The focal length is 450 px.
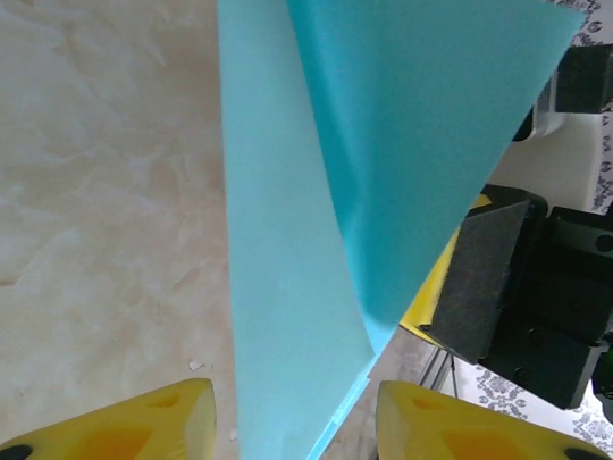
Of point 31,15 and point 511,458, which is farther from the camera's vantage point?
point 31,15

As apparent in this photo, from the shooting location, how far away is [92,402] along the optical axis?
18.3cm

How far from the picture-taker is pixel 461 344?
15.0 cm

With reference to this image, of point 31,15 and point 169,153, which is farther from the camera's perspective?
point 169,153

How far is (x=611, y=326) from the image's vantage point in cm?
14.9

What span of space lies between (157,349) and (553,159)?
195mm

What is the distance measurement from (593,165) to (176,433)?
180 mm

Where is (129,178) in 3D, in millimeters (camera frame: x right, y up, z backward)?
(-84, 24, -210)

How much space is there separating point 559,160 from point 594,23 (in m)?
0.537

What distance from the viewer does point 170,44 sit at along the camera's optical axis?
24.1cm

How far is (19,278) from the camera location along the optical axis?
16.2 cm

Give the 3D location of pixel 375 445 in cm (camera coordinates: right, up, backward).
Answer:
(6.8, -21.4, -43.8)

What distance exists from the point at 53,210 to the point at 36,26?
74 millimetres

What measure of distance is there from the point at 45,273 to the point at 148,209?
0.197ft

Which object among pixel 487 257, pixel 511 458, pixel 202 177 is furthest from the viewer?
pixel 202 177

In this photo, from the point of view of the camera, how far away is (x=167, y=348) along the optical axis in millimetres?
221

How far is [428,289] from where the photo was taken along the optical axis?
0.132m

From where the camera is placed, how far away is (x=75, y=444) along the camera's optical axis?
6.5cm

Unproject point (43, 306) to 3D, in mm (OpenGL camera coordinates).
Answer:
(-102, -30, -169)

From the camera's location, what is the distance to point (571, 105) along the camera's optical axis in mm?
167

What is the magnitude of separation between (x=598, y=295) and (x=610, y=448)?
642mm

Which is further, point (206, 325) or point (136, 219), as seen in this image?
point (206, 325)

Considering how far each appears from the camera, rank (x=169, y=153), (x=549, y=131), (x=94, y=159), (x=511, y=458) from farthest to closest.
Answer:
1. (x=169, y=153)
2. (x=94, y=159)
3. (x=549, y=131)
4. (x=511, y=458)
